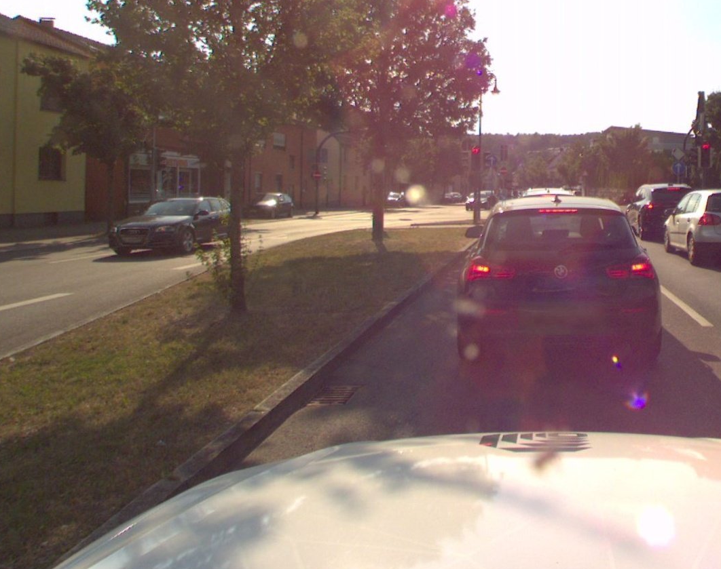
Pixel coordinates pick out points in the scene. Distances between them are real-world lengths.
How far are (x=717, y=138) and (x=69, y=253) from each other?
1799 inches

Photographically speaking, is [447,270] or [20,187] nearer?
[447,270]

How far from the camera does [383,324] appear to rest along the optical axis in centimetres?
762

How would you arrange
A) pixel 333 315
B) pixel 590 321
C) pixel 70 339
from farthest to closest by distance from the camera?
pixel 333 315, pixel 70 339, pixel 590 321

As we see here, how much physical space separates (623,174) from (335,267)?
187 feet

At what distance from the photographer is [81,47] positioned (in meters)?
35.4

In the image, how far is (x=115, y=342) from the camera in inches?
275

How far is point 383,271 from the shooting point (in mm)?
11602

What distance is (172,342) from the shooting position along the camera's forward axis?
22.3 ft

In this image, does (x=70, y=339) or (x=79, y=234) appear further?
(x=79, y=234)

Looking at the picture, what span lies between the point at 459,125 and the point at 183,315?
1282 cm

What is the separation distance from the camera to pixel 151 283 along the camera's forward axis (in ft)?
40.2

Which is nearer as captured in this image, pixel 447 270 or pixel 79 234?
pixel 447 270

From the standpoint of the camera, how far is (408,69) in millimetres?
15629

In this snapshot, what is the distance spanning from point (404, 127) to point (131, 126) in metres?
13.5

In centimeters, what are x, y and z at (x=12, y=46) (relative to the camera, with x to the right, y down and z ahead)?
(-1233, -889, 2732)

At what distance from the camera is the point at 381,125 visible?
16280mm

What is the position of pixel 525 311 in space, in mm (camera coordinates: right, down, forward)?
(1261, 212, 4877)

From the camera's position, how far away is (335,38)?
23.7ft

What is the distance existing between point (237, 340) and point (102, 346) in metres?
1.14

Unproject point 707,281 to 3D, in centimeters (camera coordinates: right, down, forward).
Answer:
(547, 4, 952)

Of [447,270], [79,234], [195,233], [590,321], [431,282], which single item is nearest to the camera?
[590,321]

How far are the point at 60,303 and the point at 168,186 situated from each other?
3224cm
